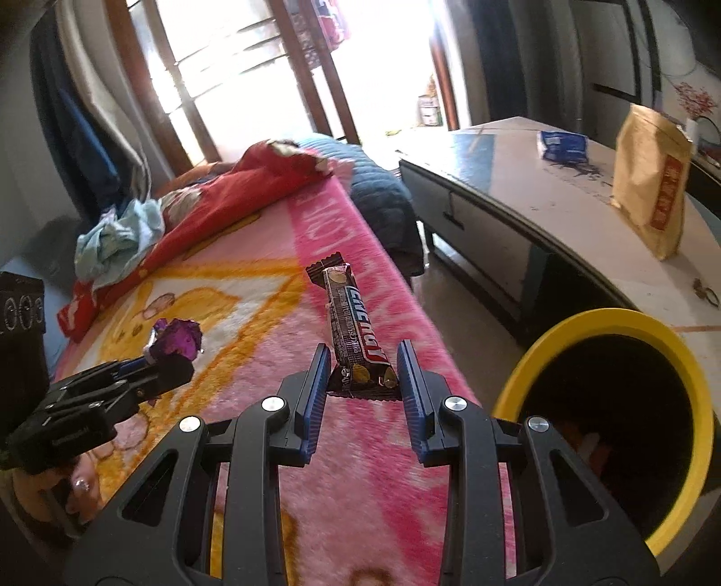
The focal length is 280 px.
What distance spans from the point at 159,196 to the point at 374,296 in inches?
52.44

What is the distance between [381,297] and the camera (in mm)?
235

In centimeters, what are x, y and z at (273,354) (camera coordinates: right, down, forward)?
(-7.4, 5.7, 22.2)

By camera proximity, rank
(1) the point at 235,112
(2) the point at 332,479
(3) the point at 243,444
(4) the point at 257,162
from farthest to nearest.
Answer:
(1) the point at 235,112 > (4) the point at 257,162 > (2) the point at 332,479 > (3) the point at 243,444

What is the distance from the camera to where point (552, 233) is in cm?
41.4

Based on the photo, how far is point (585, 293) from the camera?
0.36 m

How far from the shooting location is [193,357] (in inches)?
5.87

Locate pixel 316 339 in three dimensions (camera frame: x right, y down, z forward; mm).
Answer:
(-36, 43, 223)

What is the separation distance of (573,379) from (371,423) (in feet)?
0.83

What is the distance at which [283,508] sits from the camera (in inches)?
5.10

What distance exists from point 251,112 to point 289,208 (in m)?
1.28

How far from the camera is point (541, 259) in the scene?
1.510ft

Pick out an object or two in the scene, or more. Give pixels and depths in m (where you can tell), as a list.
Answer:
- tan paper bag (653, 180)
- table (518, 180): 0.560 m
- dark snack bar wrapper (353, 334): 0.119 m
- light blue cloth (116, 235)
- small blue packet (563, 147): 0.560 m
- red quilt (252, 194): 0.437 m

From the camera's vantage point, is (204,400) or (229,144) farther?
(229,144)

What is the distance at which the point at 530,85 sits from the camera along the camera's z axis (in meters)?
1.21

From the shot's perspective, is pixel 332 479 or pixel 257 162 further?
pixel 257 162

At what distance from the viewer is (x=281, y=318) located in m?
0.25

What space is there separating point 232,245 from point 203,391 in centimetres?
24.2
